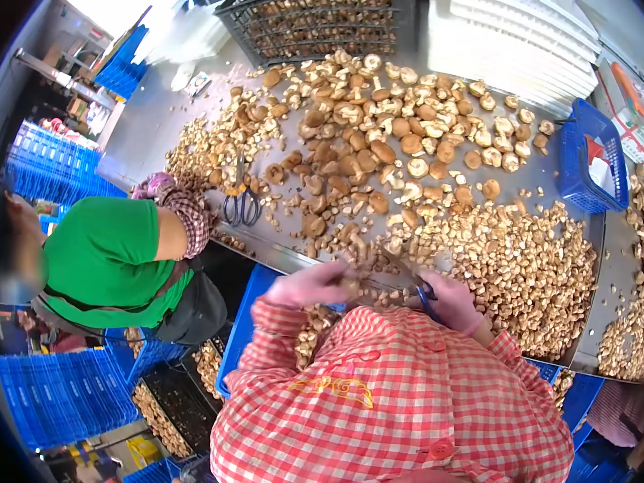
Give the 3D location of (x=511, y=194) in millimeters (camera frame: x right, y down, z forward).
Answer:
(435, -108, 438)

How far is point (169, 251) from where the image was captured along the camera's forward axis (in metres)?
0.407

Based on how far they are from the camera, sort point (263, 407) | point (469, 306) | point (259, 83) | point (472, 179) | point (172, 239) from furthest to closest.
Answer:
point (259, 83), point (472, 179), point (172, 239), point (469, 306), point (263, 407)

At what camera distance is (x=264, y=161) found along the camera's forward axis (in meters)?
0.636

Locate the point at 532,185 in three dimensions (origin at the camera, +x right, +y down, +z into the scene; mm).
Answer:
(505, -134, 420)

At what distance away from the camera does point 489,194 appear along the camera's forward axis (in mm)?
437

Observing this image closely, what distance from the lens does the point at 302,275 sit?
0.381 m

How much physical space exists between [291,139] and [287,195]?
16.2 cm

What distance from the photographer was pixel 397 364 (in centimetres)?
21.0

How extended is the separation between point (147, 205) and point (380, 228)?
18.73 inches

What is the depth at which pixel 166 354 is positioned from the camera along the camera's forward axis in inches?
44.58

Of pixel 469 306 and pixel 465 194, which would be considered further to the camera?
pixel 465 194

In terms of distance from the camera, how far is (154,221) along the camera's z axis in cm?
35.8

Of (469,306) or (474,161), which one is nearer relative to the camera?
(469,306)

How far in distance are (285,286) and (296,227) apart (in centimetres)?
22.6

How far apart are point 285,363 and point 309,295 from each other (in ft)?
0.421

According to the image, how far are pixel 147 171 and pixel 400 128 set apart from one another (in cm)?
91.6

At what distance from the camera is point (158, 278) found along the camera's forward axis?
0.438m

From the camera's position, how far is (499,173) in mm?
451

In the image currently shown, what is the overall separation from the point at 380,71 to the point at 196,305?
0.787 metres

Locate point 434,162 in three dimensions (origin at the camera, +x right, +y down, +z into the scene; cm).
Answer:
(25.1, -18.0, 49.6)

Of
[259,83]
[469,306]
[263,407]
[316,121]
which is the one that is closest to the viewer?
[263,407]
